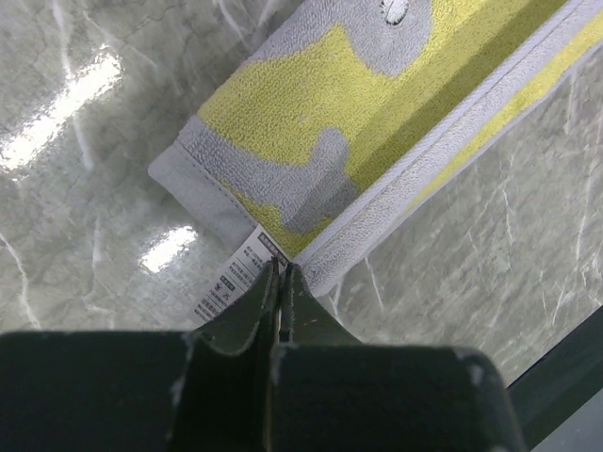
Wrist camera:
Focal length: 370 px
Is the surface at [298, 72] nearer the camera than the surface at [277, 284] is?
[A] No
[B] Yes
A
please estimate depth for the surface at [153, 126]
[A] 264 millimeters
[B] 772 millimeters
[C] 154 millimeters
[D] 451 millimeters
C
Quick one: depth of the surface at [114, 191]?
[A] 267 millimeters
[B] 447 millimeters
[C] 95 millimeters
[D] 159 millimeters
D
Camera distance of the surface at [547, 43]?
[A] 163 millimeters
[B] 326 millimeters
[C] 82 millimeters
A
